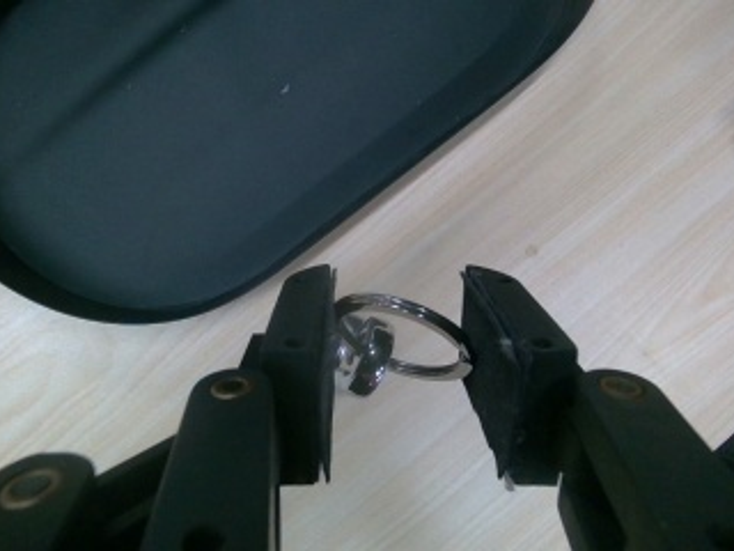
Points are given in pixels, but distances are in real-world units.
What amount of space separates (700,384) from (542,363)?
0.822 ft

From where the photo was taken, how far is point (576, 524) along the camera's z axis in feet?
0.227

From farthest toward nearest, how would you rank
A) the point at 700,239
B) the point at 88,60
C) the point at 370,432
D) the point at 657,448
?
the point at 700,239 > the point at 370,432 > the point at 88,60 > the point at 657,448

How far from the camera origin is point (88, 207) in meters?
0.206

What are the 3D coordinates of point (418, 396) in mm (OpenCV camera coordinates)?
(25, 58, 241)

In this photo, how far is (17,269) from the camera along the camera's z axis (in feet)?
0.640

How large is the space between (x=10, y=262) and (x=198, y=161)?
8.5 cm

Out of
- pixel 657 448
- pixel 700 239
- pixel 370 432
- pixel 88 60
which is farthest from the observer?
pixel 700 239

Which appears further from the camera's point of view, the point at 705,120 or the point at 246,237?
the point at 705,120

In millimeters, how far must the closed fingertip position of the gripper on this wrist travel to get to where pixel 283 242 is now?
118

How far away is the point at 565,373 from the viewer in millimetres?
77

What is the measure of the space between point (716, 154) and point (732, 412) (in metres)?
0.139

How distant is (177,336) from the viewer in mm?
217

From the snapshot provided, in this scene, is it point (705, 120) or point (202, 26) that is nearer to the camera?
point (202, 26)

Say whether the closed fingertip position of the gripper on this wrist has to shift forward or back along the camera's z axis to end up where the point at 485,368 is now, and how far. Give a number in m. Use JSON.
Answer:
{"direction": "back", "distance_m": 0.021}

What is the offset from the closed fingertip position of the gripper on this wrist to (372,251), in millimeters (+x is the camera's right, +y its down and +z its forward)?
(-4, -19, 116)

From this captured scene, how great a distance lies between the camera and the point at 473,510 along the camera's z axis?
251 mm

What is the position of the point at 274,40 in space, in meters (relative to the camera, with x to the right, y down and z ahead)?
(-0.040, -0.101, 0.212)

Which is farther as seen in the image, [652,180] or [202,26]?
[652,180]

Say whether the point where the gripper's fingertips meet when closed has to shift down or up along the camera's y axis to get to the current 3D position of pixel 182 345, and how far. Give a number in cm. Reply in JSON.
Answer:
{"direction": "down", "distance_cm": 2.3}

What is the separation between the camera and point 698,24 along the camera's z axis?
0.251 m

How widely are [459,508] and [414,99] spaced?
0.653ft

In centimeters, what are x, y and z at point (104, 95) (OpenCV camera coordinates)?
(-10.9, -7.5, 20.2)

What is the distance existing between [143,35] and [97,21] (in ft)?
0.060

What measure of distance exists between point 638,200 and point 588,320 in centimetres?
6.5

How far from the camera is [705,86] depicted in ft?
0.836

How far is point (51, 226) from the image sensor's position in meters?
0.204
